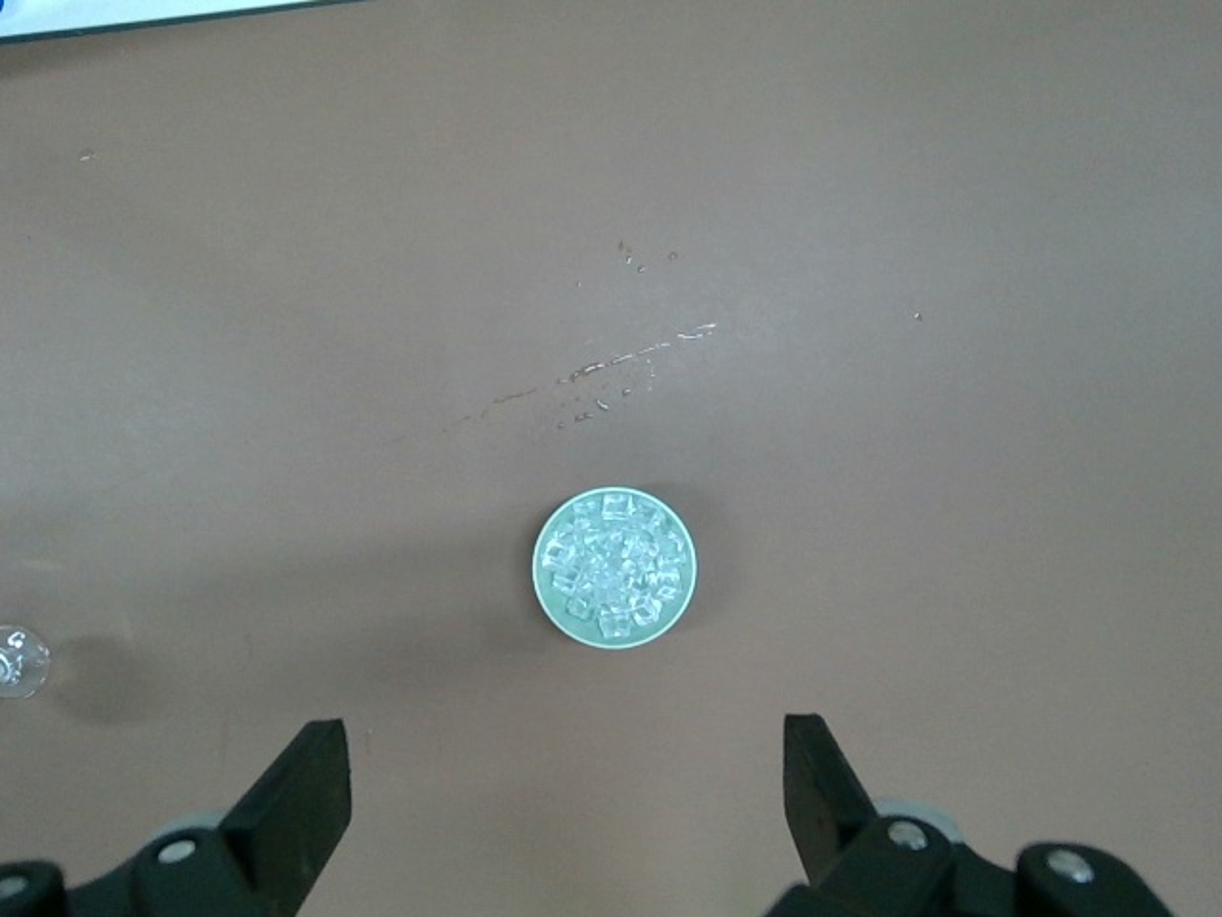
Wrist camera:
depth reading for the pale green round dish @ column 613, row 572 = 62.7 cm
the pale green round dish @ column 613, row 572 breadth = 13.5 cm
